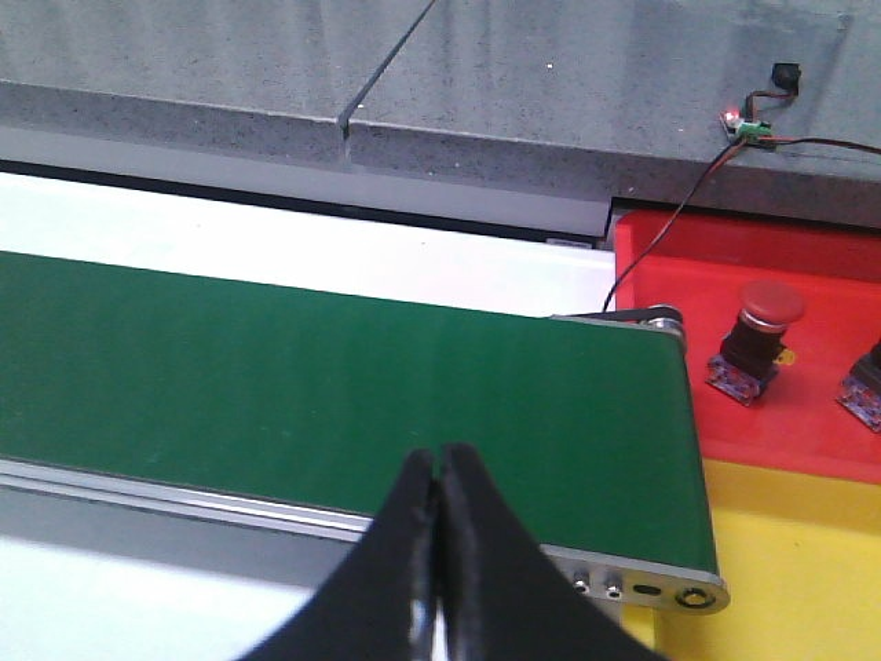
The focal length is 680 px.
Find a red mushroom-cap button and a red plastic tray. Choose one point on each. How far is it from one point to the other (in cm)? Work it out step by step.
Red mushroom-cap button: pixel (772, 302), depth ≈ 40.6 cm
Red plastic tray: pixel (796, 430), depth ≈ 43.0 cm
Difference in the image plane ≈ 8.4 cm
Depth difference = 43.0 − 40.6 = 2.4 cm
Distance = √(difference in the image plane² + depth difference²) = √(8.4² + 2.4²) = 8.7 cm
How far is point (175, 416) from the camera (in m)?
0.339
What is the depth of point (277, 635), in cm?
6.4
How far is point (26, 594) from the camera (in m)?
0.342
